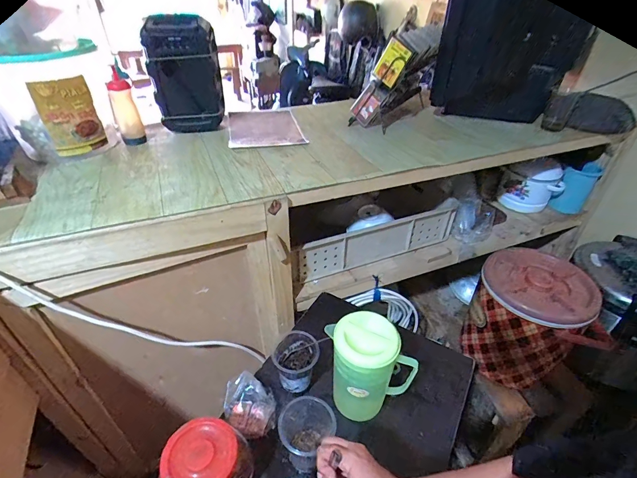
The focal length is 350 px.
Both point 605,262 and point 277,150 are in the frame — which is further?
point 605,262

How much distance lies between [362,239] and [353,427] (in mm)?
489

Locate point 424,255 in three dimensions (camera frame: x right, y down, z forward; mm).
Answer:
(334, 51, 1095)

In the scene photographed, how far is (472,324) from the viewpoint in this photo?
0.998 m

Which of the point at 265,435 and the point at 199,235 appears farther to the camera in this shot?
the point at 199,235

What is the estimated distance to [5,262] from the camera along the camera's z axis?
0.604 meters

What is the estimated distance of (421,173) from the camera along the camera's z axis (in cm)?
86.7

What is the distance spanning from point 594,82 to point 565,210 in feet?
1.427

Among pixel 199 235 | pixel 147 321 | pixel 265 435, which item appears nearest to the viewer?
pixel 265 435

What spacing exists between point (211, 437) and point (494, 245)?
3.455 feet

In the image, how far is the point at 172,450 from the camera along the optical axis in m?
0.491

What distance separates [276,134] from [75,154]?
55.6 centimetres

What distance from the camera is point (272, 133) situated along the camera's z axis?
1.142 metres

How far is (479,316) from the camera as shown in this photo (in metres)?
0.966

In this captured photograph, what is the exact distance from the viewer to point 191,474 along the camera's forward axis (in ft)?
1.552

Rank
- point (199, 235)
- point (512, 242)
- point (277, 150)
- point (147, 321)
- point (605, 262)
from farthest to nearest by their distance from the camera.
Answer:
point (512, 242) → point (605, 262) → point (277, 150) → point (147, 321) → point (199, 235)

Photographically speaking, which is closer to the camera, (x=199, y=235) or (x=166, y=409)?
(x=199, y=235)

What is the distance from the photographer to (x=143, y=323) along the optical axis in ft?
2.653

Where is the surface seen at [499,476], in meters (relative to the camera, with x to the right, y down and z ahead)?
(0.200, 0.262, 0.381)

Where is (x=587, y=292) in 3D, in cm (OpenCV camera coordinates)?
(67.8, 13.6, 87.1)

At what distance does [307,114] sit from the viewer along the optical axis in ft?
3.776

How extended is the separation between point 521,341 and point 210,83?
1075mm

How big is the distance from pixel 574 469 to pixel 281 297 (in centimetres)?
92.7
